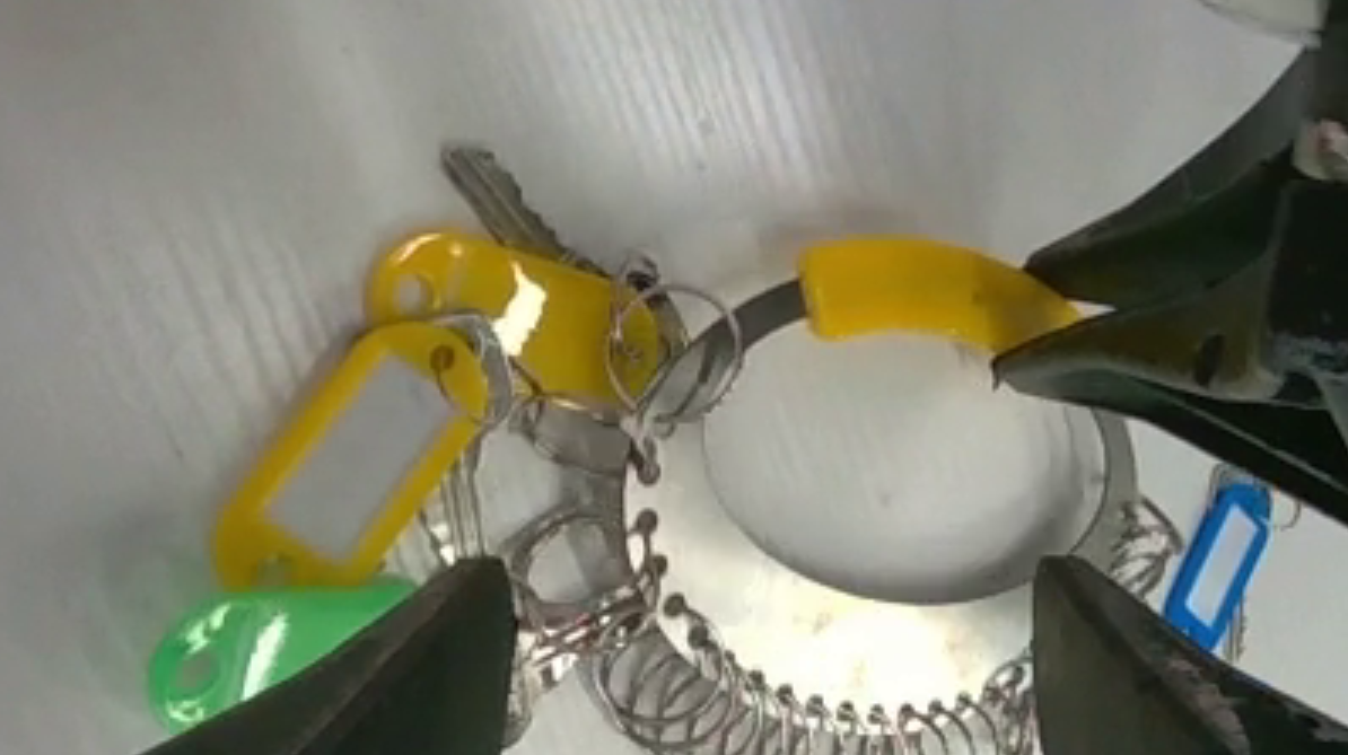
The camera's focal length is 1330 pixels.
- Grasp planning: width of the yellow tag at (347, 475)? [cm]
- Around 2.2 cm
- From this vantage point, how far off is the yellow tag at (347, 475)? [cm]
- Around 19.1 cm
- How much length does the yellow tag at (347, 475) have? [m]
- Around 0.044 m
